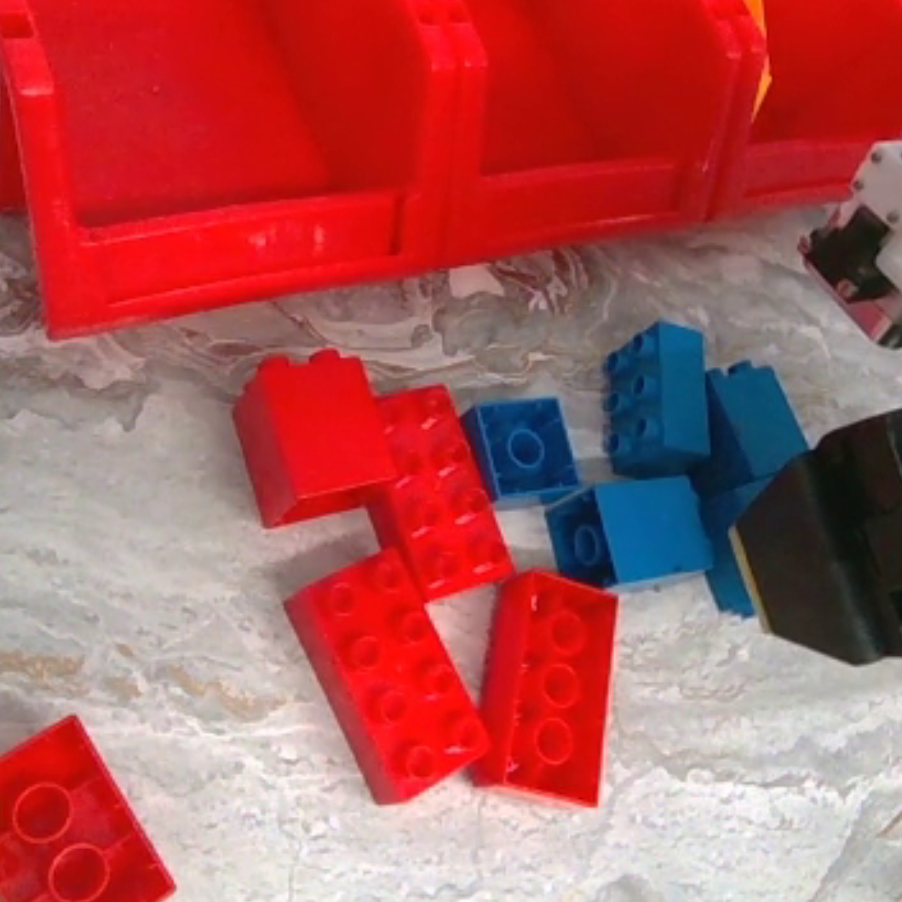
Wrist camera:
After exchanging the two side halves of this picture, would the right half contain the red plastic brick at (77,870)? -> Yes
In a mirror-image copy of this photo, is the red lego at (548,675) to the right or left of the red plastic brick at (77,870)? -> Left
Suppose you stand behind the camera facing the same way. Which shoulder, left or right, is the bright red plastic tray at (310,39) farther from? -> Right
